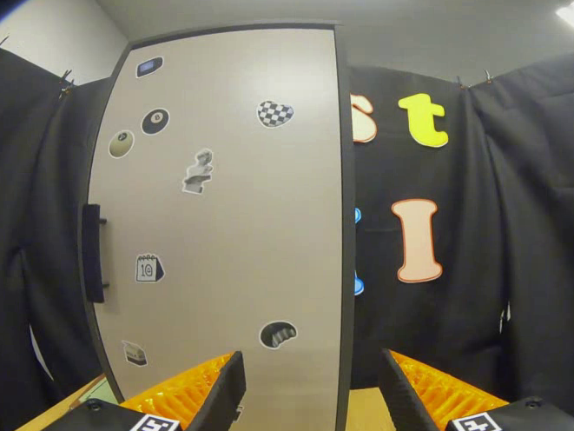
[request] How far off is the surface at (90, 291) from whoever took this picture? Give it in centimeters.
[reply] 29.3 centimeters
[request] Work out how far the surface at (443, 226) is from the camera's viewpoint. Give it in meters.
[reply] 0.902 meters
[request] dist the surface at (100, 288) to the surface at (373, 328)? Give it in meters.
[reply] 0.982 meters
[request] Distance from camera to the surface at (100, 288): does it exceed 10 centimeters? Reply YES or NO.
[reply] YES
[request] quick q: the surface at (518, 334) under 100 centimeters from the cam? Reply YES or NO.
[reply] YES
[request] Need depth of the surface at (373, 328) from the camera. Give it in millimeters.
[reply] 971 millimeters
